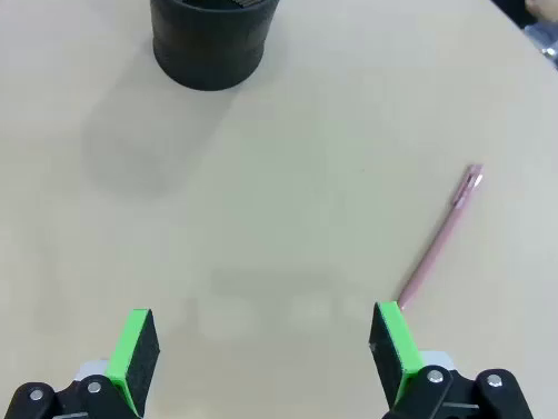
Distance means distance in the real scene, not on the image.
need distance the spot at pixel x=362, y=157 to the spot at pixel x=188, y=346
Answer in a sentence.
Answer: It's about 181 mm.
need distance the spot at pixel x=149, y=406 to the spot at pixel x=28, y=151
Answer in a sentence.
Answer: It's about 195 mm.
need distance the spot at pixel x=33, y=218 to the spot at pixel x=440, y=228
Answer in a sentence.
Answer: It's about 297 mm.
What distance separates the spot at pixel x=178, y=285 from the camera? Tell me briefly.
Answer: Around 255 mm.
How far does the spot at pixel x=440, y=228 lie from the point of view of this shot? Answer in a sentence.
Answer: It's 297 mm away.
